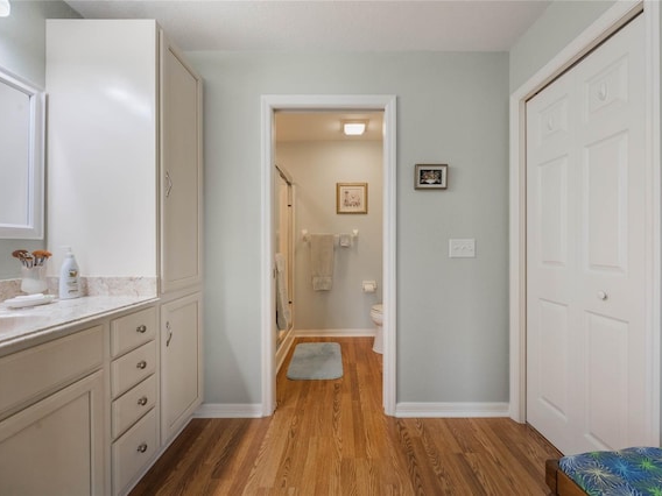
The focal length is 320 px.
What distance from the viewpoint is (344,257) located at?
12.8 feet

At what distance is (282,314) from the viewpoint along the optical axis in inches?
105

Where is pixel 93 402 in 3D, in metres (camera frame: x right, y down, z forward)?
(-0.86, 0.56, 1.20)

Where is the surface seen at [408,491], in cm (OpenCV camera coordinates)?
(35, 109, 143)

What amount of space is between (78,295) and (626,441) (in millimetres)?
2480

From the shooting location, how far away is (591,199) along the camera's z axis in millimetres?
1451

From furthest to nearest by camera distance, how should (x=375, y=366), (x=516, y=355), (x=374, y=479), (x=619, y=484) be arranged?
1. (x=375, y=366)
2. (x=516, y=355)
3. (x=374, y=479)
4. (x=619, y=484)

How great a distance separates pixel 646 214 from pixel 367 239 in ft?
9.25

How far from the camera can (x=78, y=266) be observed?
1.60 m

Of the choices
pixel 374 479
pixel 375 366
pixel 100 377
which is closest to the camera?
pixel 100 377

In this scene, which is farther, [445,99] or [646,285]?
[445,99]

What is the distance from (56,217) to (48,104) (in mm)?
552

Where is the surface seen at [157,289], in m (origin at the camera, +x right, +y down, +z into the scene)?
(-0.84, 0.20, 1.61)

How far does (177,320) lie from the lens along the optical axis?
5.87ft

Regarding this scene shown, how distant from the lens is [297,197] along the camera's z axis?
3.90 metres

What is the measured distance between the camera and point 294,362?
117 inches

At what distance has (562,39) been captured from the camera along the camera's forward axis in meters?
1.59

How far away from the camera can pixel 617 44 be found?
4.27ft

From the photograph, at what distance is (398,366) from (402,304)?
0.41 m

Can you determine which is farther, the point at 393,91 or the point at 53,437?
the point at 393,91

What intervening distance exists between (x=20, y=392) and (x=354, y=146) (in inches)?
141

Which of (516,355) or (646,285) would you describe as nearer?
(646,285)

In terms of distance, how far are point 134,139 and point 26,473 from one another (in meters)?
1.34
